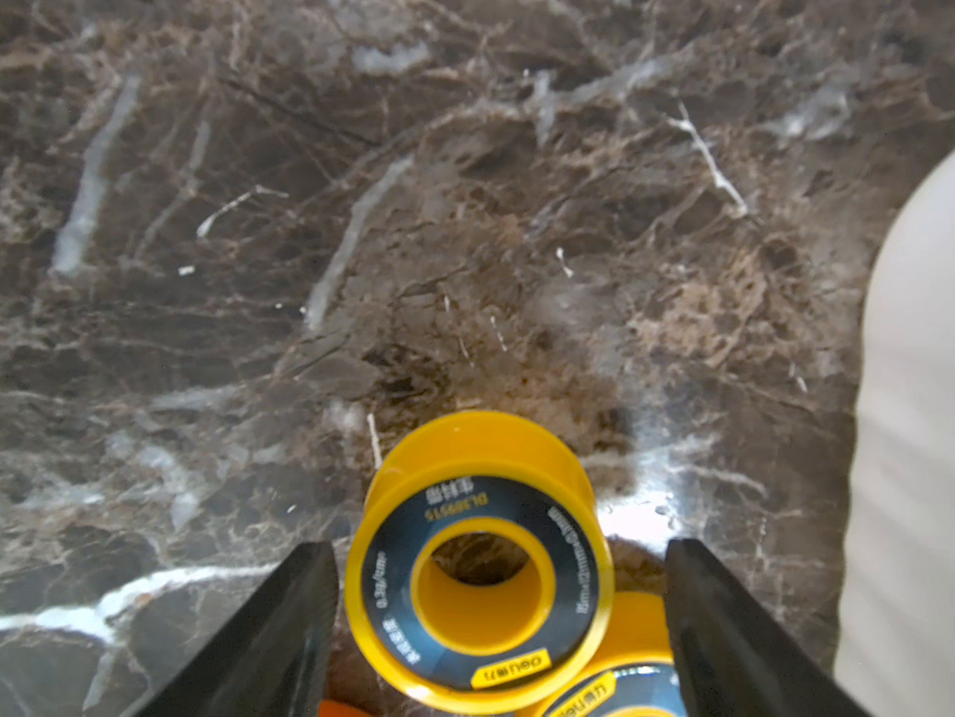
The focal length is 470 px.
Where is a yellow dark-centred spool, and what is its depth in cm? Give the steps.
Pixel: (476, 648)
Edges: (356, 535), (613, 593)
Size in the image = sqrt((613 - 356)^2 + (593 - 535)^2) = 263 px
Physical size ≈ 5.4 cm
Distance from the camera = focal length * physical size / size in the image = 470 * 5.4 / 263 = 9.7 cm
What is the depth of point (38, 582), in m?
0.112
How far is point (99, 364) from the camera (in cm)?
10.4
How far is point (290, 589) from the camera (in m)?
0.081
